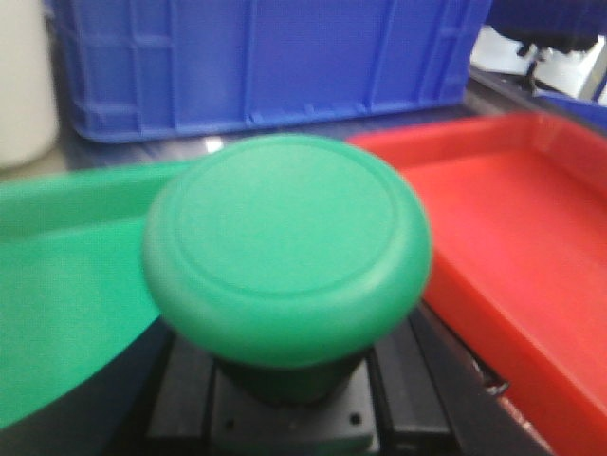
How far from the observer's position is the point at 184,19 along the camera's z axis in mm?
359

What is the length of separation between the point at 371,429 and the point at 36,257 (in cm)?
25.8

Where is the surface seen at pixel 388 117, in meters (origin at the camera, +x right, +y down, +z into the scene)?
(0.103, -0.100, 0.501)

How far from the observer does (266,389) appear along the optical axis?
82mm

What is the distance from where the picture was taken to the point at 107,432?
66 mm

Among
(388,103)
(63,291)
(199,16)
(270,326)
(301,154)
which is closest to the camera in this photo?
(270,326)

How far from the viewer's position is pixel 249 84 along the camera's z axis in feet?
1.365

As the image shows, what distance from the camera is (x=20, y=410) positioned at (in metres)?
0.208

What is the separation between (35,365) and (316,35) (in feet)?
1.092

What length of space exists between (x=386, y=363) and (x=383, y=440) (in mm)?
13

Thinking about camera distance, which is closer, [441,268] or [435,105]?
[441,268]

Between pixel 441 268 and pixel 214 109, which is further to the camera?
pixel 214 109

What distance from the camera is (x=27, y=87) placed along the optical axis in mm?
326

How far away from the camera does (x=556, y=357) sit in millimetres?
223

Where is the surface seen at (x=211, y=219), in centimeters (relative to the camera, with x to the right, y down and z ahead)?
(-1.3, 0.2, 7.2)

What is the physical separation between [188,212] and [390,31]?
0.430 m

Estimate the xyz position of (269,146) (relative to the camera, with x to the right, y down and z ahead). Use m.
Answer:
(-0.004, -0.012, 0.085)

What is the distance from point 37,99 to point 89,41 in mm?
56

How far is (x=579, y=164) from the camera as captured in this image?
1.432 ft

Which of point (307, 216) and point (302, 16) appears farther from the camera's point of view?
point (302, 16)

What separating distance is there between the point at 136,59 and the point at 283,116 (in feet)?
0.480

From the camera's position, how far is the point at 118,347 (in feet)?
0.787

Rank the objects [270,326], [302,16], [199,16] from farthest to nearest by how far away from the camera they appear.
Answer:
[302,16] → [199,16] → [270,326]
